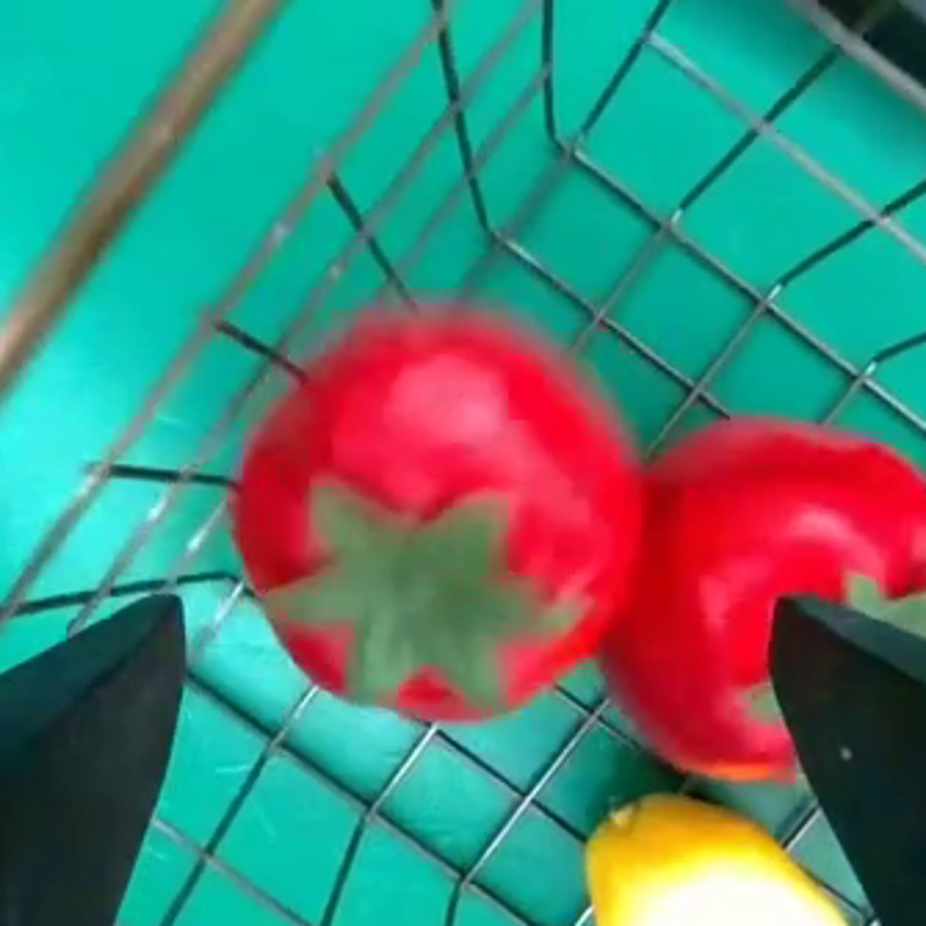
Scanning the gripper right-to-left across the camera view, does it line up with the yellow fruit at (717,921) after or before crossing where it is now?
a) after
b) before
b)
Camera's view: is rightward or leftward the way to push the tomato at (435,521) so it ends up touching the yellow fruit at (717,921)?
a) leftward
b) rightward
b)
